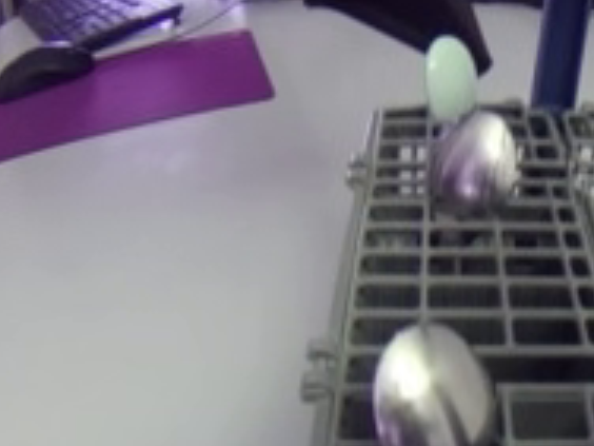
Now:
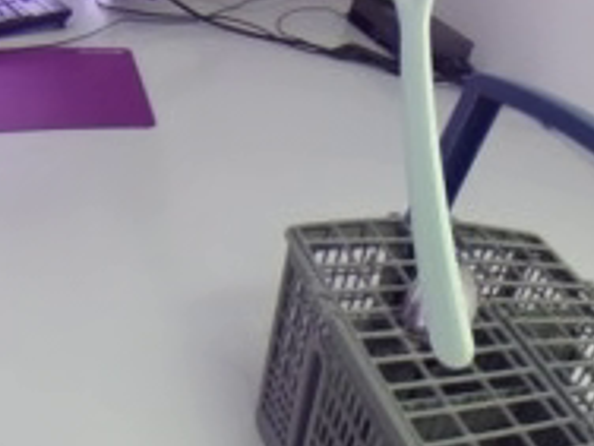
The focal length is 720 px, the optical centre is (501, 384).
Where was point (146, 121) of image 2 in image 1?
[265, 94]
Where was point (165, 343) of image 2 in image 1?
[274, 320]
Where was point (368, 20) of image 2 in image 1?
out of view
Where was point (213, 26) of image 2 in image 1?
out of view
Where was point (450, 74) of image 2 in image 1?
out of view
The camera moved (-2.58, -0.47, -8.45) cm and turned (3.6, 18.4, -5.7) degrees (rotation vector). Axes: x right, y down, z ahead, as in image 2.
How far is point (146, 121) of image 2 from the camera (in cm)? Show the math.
Same point in image 1: (265, 94)
Lens distortion: too large to triangulate
Depth ≈ 59.8 cm
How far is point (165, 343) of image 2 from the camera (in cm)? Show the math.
Same point in image 1: (274, 320)
Lens distortion: too large to triangulate
Depth ≈ 39.4 cm
